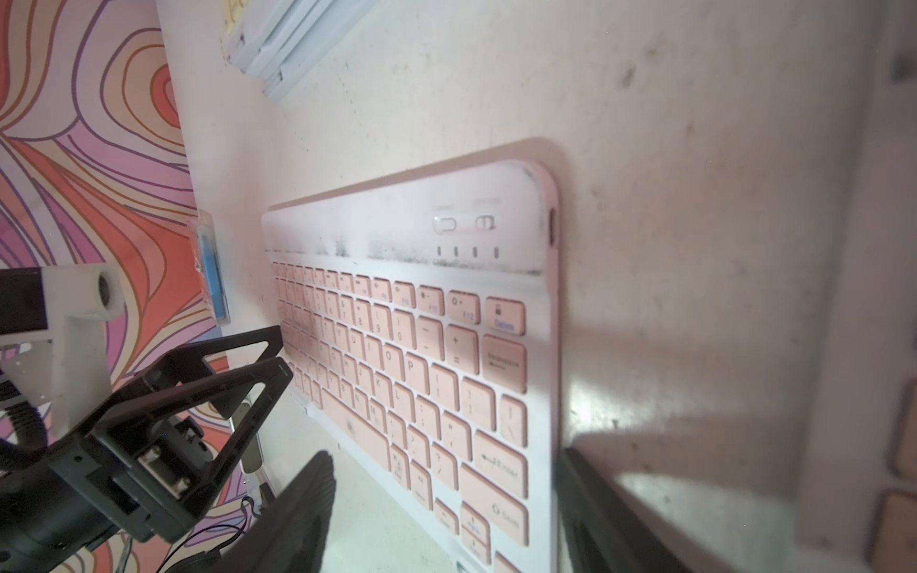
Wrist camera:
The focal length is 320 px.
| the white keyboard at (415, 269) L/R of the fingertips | left |
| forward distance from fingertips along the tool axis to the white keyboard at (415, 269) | 5.4 cm |
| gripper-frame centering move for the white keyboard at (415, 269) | left: 1.2 cm, up: 3.6 cm |
